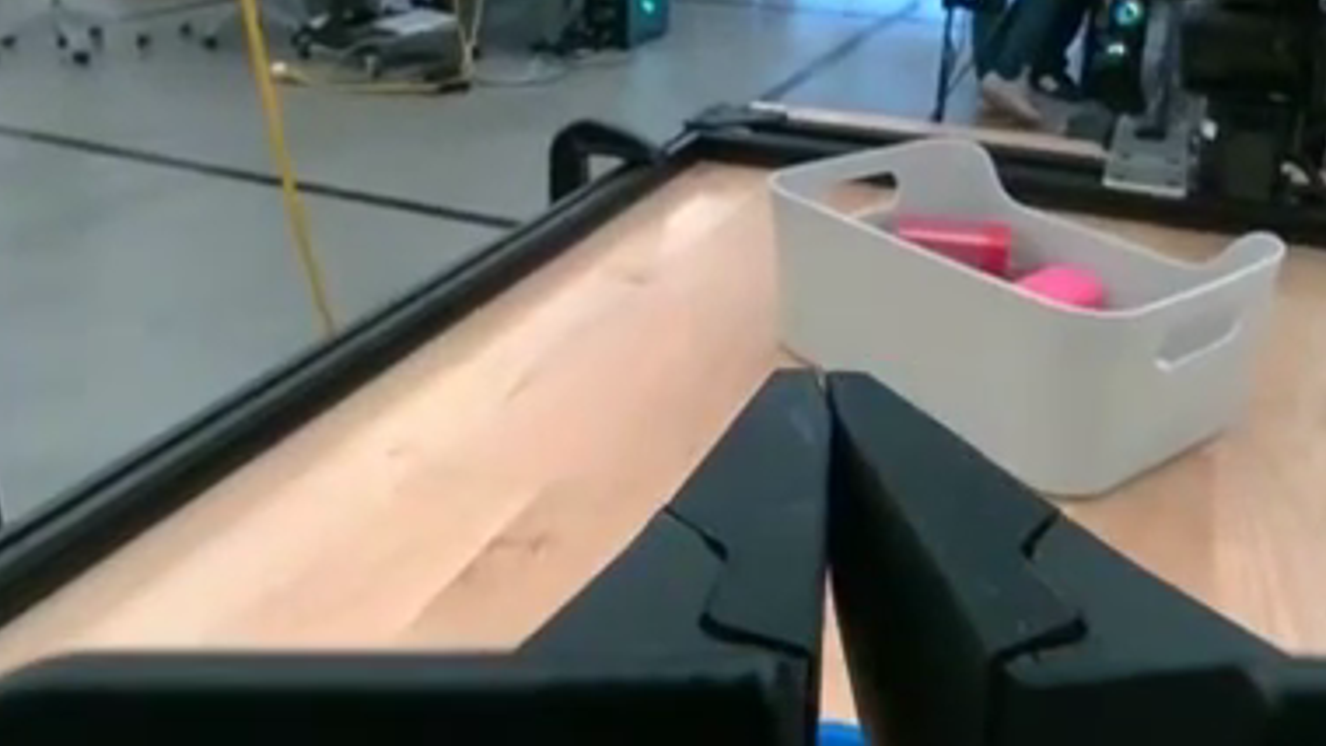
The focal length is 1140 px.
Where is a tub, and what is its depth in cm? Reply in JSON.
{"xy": [1026, 358], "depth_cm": 41.4}
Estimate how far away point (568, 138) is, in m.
0.79
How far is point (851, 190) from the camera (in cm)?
63.9
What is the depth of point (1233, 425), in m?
0.48
